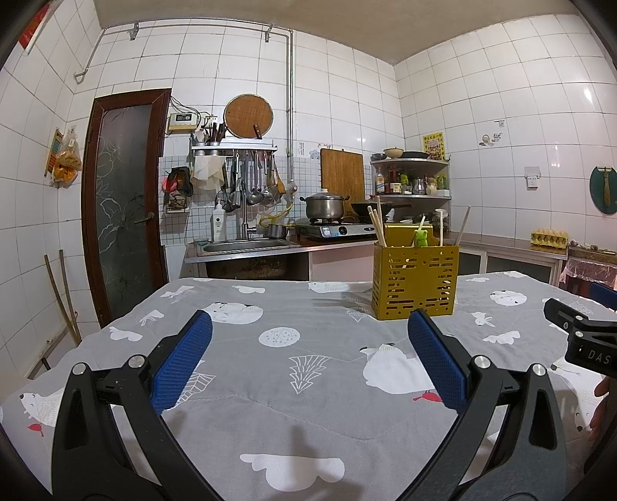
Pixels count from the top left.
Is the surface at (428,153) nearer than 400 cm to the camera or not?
Yes.
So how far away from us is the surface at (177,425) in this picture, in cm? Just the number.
14.7
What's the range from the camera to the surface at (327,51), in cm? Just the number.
172.6
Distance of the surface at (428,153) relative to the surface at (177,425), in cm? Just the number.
251.2
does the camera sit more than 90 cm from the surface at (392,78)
Yes.
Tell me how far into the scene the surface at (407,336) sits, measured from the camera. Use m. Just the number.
0.322
